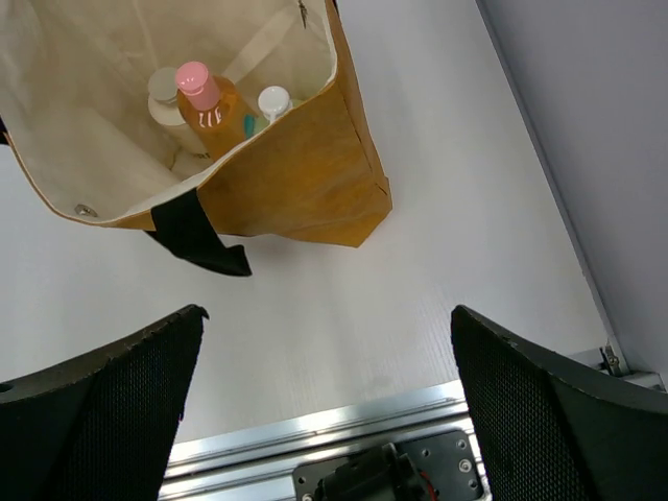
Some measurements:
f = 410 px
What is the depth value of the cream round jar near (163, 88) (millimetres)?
Around 424 millimetres.

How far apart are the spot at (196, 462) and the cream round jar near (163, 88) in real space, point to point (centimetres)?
Close to 42.3 centimetres.

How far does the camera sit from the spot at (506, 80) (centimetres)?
Roughly 53.2 centimetres.

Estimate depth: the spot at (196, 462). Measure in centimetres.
It's roughly 47.7 centimetres from the lens.

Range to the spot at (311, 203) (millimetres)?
Somewhere near 341 millimetres.

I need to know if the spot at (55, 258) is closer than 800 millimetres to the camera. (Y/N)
Y.

